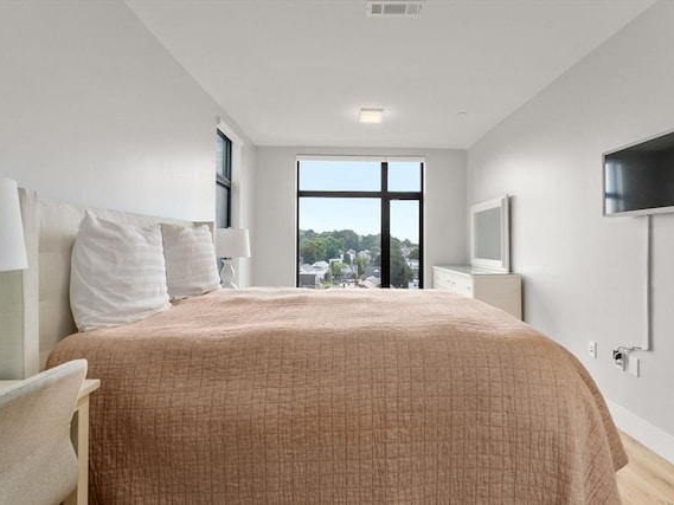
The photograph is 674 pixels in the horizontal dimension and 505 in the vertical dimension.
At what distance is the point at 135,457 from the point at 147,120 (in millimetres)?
1983

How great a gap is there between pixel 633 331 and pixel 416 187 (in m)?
3.64

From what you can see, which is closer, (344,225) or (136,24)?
(136,24)

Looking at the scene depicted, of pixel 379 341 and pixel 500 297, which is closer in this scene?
pixel 379 341

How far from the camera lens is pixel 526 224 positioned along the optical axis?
374cm

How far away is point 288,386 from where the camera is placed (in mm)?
1243

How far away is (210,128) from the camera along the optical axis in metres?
3.62

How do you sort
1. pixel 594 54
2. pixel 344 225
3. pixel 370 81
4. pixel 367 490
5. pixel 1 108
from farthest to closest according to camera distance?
pixel 344 225 → pixel 370 81 → pixel 594 54 → pixel 1 108 → pixel 367 490

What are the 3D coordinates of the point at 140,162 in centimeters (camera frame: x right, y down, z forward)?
(-114, -52, 247)

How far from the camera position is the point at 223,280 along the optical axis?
3580mm

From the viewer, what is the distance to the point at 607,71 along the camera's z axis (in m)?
2.56

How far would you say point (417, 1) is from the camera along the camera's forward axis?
2.18 m

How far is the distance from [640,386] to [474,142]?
3562 mm

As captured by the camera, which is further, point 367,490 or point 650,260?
point 650,260

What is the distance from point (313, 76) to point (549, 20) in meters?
1.63

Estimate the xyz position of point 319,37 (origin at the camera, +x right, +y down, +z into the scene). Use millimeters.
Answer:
(-107, -1337, 2579)

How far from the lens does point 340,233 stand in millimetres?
5627

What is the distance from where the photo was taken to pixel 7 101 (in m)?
1.53

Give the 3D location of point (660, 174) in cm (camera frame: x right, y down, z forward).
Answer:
(166, -40, 206)

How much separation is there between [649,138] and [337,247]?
392 cm

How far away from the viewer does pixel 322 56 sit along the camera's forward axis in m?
2.83

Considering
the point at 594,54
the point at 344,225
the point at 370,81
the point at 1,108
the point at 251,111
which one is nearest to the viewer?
the point at 1,108

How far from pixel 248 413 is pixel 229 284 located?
249 centimetres
